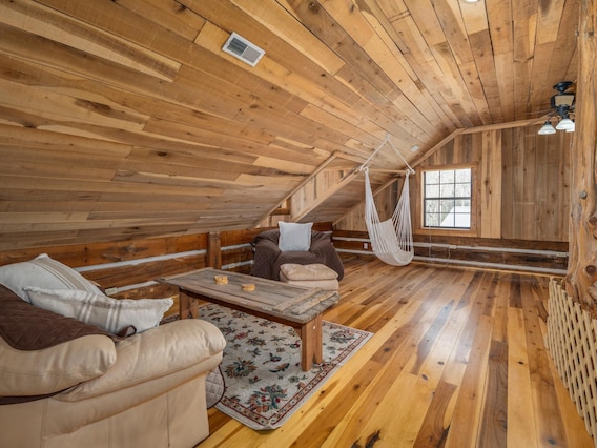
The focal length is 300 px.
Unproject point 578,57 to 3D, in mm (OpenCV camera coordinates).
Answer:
(1766, -1052, 1929)

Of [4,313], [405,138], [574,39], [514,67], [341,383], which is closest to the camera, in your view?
[4,313]

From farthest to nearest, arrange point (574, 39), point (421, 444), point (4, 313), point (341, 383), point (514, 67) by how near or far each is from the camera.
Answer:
point (514, 67)
point (574, 39)
point (341, 383)
point (421, 444)
point (4, 313)

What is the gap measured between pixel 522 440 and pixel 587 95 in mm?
1994

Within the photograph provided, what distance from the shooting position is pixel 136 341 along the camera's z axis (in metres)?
1.08

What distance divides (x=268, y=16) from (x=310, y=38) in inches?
12.9

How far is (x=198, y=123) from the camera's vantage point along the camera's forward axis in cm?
202

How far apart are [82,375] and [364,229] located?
5.21 m

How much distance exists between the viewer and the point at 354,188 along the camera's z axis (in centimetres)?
485

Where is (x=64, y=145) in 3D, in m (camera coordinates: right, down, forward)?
(-1.32, -0.44, 1.67)

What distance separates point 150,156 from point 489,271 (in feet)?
15.8

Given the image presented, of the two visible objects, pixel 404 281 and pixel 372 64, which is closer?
pixel 372 64

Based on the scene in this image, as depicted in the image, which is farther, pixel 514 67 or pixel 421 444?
pixel 514 67

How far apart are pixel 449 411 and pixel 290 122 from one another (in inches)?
86.7

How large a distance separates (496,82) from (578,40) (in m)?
1.05

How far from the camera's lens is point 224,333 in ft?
8.10

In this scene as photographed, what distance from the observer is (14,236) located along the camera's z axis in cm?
208

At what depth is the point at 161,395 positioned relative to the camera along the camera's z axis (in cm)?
119

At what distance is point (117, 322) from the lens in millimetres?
1188

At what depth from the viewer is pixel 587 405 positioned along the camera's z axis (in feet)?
4.82

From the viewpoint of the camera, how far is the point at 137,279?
2.95m

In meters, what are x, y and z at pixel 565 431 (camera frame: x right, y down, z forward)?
(1.26, 0.98, 1.44)
